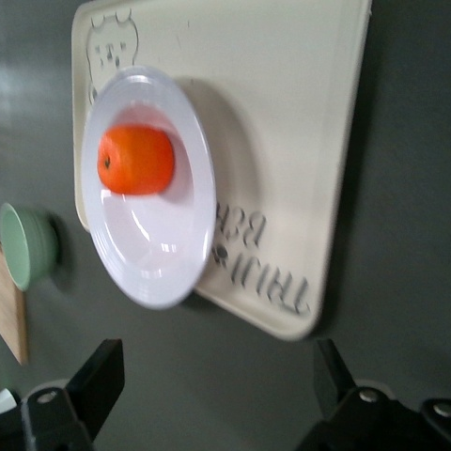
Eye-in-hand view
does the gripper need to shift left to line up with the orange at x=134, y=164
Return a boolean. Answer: true
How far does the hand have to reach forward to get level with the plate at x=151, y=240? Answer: 22.3 centimetres.
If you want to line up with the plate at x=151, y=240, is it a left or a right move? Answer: Left for the plate at x=151, y=240.
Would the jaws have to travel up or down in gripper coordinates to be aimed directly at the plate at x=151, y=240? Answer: It's up.
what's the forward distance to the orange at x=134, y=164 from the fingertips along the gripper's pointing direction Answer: Estimated 16.1 centimetres.
